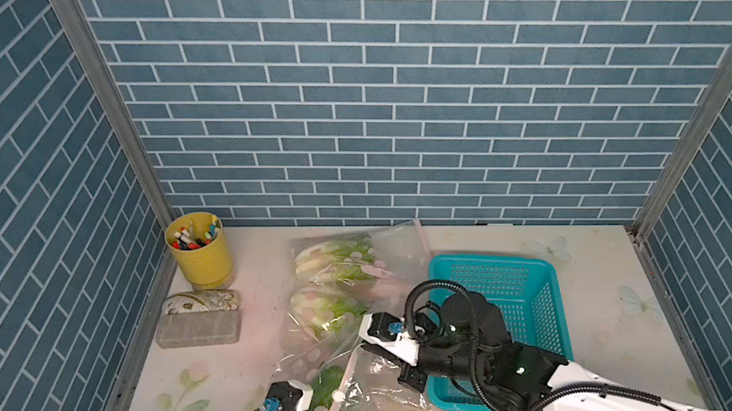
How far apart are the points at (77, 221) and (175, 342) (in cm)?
29.1
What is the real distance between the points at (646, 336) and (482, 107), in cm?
60.0
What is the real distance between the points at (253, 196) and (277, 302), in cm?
27.8
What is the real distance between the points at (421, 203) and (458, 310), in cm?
65.7
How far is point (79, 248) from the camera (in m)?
0.90
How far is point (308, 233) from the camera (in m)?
1.23
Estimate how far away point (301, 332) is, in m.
0.99
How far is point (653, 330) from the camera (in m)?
1.06
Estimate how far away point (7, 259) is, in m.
0.73
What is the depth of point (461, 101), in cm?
100.2
